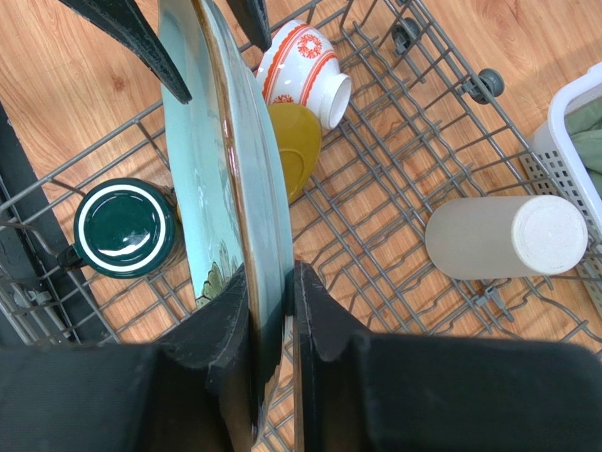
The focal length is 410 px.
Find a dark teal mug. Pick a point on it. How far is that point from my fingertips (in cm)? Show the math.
Where the fingertips would meet: pixel (271, 271), depth ≈ 14.9 cm
Dark teal mug: pixel (129, 245), depth ≈ 32.5 cm
Ahead = object depth − fingertip depth = 32.5 − 14.9 = 17.6 cm
Right of the fingertips ≈ -11.5 cm
Down from the fingertips ≈ 0.0 cm
Straight-line distance = √(ahead² + right² + down²) = √(17.6² + (-11.5)² + 0.0²) = 21.0 cm
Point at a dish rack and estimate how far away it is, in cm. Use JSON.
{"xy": [424, 146], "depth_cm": 45.2}
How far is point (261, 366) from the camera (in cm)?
11.4
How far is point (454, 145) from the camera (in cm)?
45.5
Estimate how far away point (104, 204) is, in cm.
32.4
